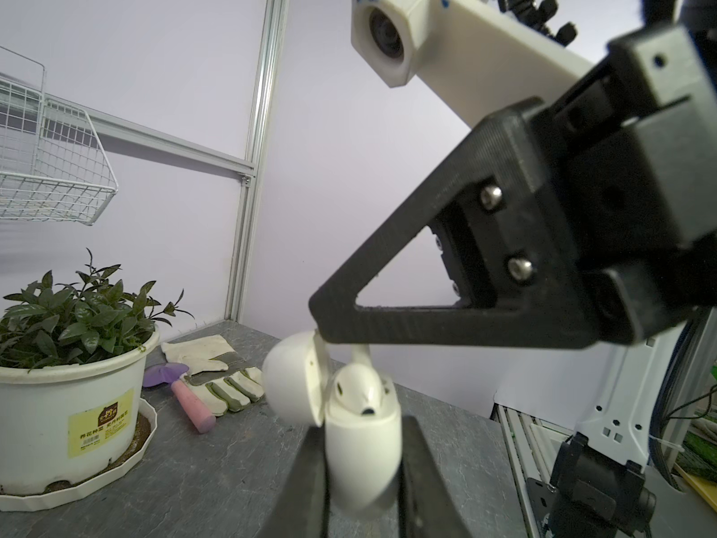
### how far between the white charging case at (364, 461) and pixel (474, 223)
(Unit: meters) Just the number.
0.064

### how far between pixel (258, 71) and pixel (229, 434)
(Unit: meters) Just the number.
0.784

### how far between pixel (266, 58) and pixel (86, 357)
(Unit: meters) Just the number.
0.756

